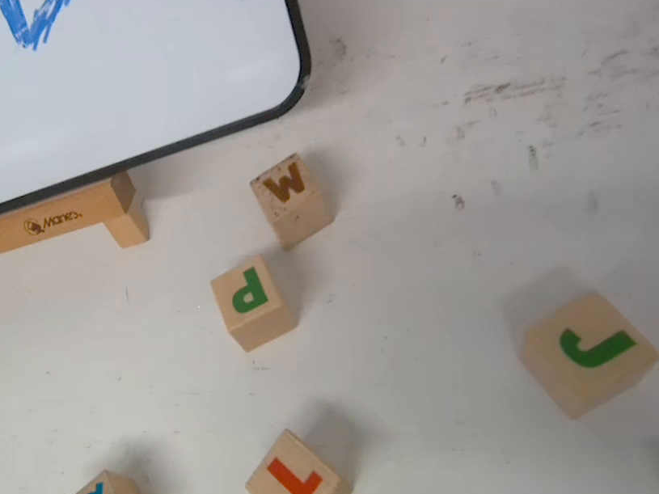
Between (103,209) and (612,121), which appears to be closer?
(103,209)

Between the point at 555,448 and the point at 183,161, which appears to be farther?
the point at 183,161

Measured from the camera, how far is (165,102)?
271 mm

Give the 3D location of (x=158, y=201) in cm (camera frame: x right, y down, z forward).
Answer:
(-10.9, -2.7, 33.6)

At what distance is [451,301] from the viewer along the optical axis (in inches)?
10.96

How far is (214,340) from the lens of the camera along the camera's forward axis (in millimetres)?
286

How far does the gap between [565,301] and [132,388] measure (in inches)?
8.19

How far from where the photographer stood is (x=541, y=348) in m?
0.234

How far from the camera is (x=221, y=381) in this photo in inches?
10.83

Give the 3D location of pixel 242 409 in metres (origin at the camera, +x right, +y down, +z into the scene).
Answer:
(-0.044, 0.075, 0.267)

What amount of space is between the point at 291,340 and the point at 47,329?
15.6cm

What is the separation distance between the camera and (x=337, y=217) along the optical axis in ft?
1.015

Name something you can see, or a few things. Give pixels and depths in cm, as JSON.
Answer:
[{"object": "letter blocks", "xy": [299, 487], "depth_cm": 22.0}]

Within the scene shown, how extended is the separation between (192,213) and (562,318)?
0.635 feet

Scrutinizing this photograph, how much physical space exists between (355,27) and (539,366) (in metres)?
0.227

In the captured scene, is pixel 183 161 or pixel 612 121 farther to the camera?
pixel 183 161

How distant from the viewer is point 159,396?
27.6 cm

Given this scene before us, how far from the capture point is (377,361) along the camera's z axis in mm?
270
